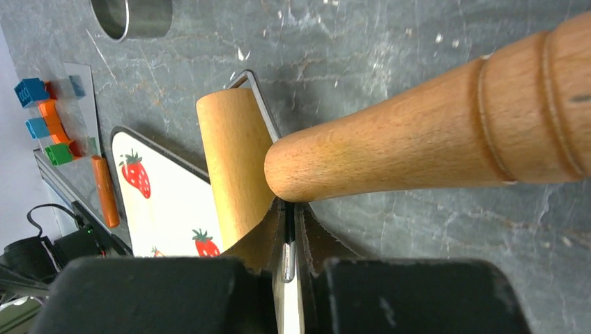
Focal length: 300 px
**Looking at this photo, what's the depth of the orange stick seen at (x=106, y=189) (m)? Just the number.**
0.433

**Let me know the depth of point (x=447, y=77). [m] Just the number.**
0.071

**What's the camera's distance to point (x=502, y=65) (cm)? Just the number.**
6.0

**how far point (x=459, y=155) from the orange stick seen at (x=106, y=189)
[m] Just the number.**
0.480

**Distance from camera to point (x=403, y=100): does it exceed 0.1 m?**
no

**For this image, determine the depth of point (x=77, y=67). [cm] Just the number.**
37.9

